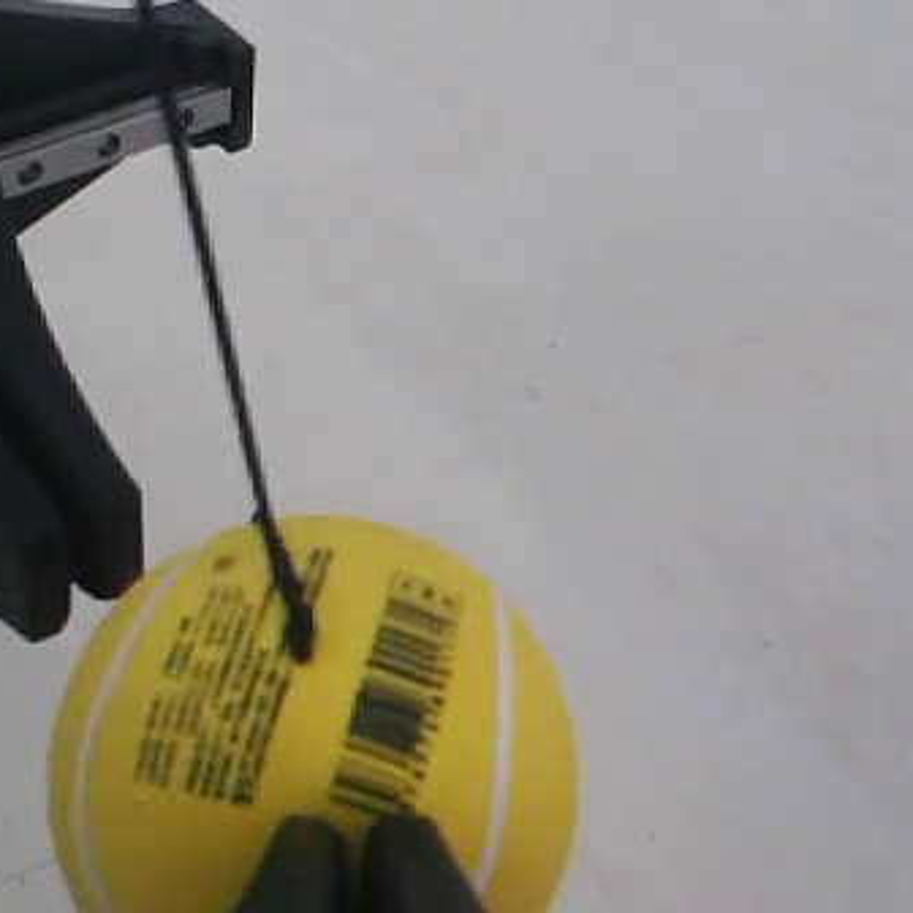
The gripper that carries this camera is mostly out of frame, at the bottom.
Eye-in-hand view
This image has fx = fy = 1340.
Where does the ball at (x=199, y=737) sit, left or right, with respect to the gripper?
Pretty sure it's left.
